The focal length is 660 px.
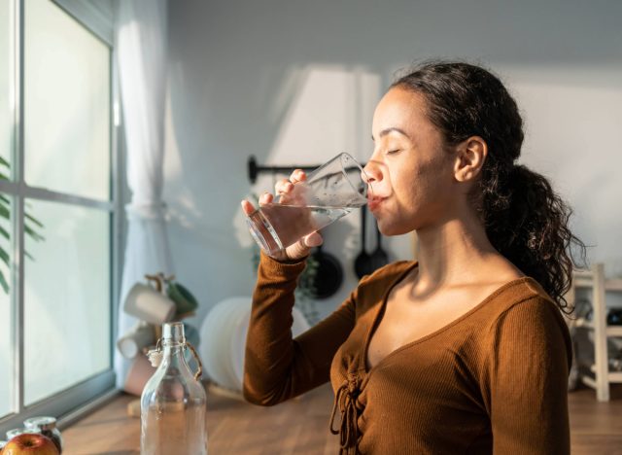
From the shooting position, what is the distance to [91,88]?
3.26 metres

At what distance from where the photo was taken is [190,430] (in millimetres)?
961

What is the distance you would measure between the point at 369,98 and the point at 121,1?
144 cm

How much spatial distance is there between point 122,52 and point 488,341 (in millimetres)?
2798

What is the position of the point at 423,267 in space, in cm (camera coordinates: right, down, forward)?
(21, 7, 122)

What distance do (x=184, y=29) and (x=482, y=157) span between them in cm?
307

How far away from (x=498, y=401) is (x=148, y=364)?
7.43 feet

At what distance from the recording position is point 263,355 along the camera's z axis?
1299mm

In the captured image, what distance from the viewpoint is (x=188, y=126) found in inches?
151

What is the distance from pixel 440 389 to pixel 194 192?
117 inches

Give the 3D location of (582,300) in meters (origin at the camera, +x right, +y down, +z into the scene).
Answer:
(1.50, 0.41, 3.64)

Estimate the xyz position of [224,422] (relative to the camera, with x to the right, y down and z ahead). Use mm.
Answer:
(-345, 773, 2609)

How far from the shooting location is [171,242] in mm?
3793

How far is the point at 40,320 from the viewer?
2.63m

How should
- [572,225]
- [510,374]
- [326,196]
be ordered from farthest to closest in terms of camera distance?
[572,225] > [326,196] > [510,374]

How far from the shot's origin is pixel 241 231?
12.4 ft

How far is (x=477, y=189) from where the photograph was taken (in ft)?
3.86

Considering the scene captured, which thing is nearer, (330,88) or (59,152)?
(59,152)

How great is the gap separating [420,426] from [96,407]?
7.36 ft

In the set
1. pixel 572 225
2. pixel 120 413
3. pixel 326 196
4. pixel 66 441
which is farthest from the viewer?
pixel 572 225

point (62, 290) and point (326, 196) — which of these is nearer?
point (326, 196)

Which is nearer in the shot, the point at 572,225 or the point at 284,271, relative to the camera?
the point at 284,271

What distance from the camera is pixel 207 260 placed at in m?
3.80
